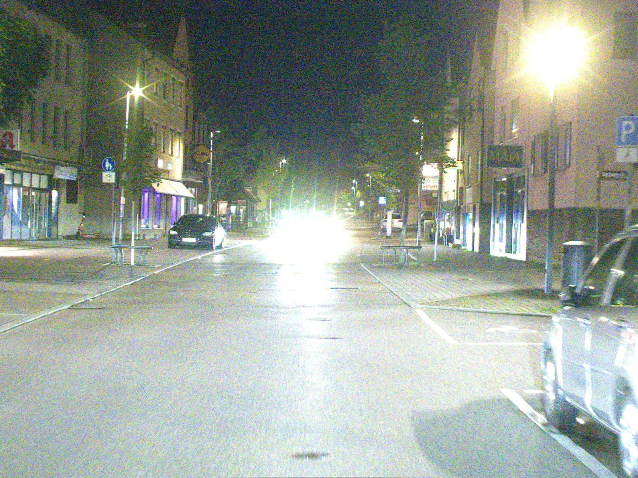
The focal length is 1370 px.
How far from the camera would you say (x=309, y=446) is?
360 inches

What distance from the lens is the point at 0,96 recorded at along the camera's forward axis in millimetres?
24115

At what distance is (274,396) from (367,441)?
2.44 m

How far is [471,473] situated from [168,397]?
156 inches

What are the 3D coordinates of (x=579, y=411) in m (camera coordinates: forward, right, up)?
(9.38, 1.79, -1.18)

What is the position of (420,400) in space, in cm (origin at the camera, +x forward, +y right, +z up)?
(1185, 88, -140)

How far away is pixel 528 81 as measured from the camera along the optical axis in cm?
4730

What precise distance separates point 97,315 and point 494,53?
37776 mm

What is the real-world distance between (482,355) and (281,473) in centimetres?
771

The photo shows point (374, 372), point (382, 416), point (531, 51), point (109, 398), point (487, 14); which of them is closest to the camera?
point (382, 416)

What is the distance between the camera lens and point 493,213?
5578 cm

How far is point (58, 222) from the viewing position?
61572 millimetres

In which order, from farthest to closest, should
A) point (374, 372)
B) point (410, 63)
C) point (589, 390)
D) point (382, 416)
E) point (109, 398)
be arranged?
point (410, 63)
point (374, 372)
point (109, 398)
point (382, 416)
point (589, 390)

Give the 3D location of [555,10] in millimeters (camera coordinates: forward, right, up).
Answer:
(42447, 7350, 7062)

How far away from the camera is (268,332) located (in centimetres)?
1850

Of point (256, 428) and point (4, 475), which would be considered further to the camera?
point (256, 428)

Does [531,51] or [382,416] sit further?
[531,51]

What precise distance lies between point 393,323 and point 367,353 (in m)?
4.53

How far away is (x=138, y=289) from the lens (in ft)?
94.9

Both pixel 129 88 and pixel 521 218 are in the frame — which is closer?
pixel 521 218

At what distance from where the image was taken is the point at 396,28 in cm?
4151

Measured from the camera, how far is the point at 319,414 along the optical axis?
1069 centimetres

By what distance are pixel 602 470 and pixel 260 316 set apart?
43.4 feet
